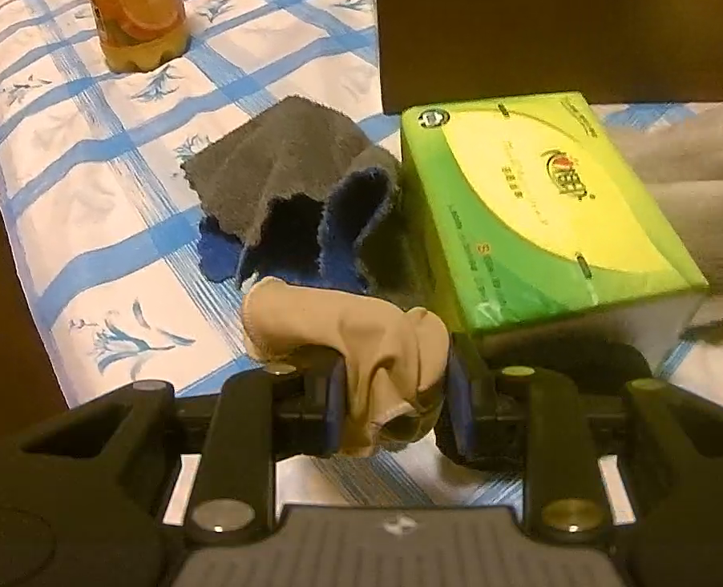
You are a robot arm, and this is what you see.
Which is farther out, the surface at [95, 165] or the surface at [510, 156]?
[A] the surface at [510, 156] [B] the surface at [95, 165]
[B]
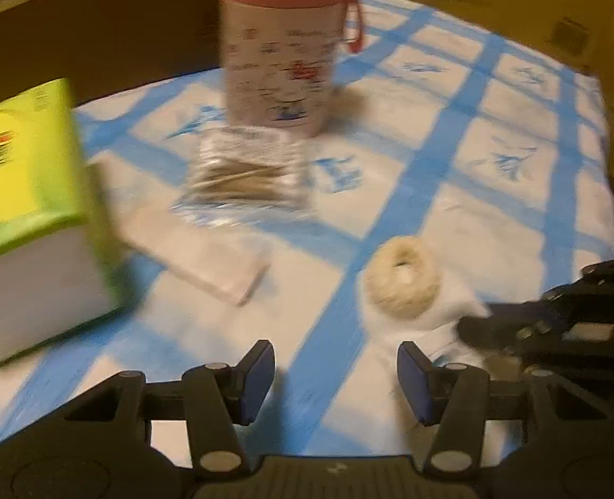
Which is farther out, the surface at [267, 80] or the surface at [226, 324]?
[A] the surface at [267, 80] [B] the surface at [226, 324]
[A]
